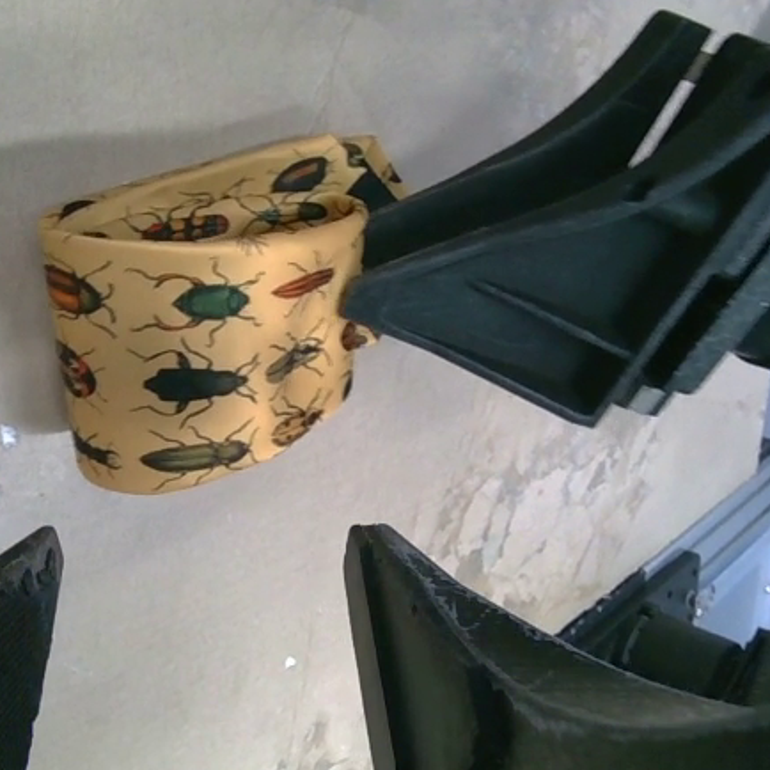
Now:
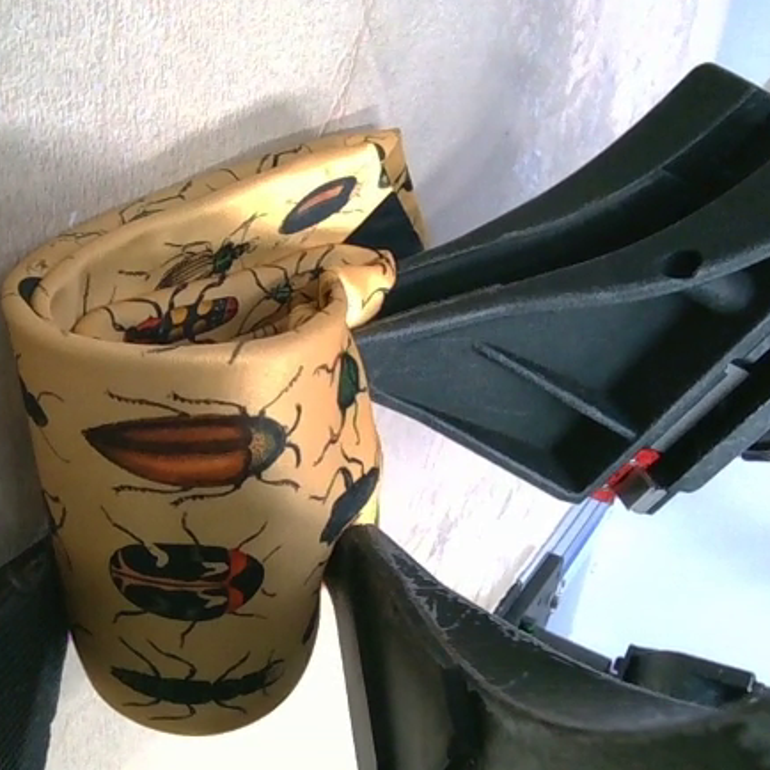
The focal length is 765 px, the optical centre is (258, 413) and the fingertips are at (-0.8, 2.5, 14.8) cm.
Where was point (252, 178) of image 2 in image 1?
[240, 155]
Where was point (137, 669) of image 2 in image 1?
[164, 448]
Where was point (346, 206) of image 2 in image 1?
[325, 179]
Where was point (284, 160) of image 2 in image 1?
[266, 146]
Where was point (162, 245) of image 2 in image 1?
[176, 194]
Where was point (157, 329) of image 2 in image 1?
[161, 232]
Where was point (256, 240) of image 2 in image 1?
[249, 195]
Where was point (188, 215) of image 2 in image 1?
[193, 176]
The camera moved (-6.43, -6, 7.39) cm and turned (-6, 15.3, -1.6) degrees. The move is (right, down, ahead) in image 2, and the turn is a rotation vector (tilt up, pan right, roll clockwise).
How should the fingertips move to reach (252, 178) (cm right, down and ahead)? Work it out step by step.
Same point in image 1: (240, 155)
Lens distortion: small
With the camera's turn undone = (240, 155) rotated by (6, -15.3, 1.6) degrees = (33, 45)
Disparity in x = 33 - 252 = -219 px
Pixels from centre = 33 - 258 = -225 px
Depth = (focal length · move right - pixels from centre · move ahead) / disparity = (765 · (-6.43) - (-225) · 7.39) / (-219) = (-4918.95 - (-1662.75)) / (-219) = -3256.2 / (-219) = 14.9 cm
Right of the camera = (x - centre x) · depth / focal length = (252 - 258) · 14.9 / 765 = -0.1 cm
Down from the camera = (y - centre y) · depth / focal length = (178 - 413) · 14.9 / 765 = -4.6 cm
From the fingertips = (right, down, depth) - fingertips = (-0.1, -4.6, 14.9) - (-0.8, 2.5, 14.8) = (0.7, -7.1, 0.1) cm
Between the fingers? no
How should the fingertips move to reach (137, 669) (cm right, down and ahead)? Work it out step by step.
Same point in image 1: (164, 448)
Lens distortion: small
With the camera's turn undone = (164, 448) rotated by (6, -15.3, 1.6) degrees = (-56, 361)
Disparity in y = 361 - 669 = -308 px
Pixels from centre = 361 - 413 = -52 px
Depth = (focal length · move down - pixels from centre · move ahead) / disparity = (765 · (-6) - (-52) · 7.39) / (-308) = (-4590 - (-384.28)) / (-308) = -4205.72 / (-308) = 13.7 cm
Right of the camera = (x - centre x) · depth / focal length = (137 - 258) · 13.7 / 765 = -2.2 cm
Down from the camera = (y - centre y) · depth / focal length = (669 - 413) · 13.7 / 765 = 4.6 cm
From the fingertips = (right, down, depth) - fingertips = (-2.2, 4.6, 13.7) - (-0.8, 2.5, 14.8) = (-1.4, 2.1, -1.1) cm
Between the fingers? yes
